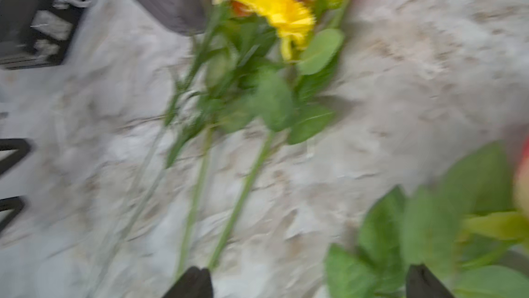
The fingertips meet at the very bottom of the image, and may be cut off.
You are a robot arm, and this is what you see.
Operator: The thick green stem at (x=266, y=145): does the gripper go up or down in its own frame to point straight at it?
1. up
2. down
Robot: 2.
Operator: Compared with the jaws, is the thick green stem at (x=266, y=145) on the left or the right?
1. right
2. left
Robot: 2.
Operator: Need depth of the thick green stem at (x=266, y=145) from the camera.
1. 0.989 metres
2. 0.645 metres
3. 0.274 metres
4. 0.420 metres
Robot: 3.
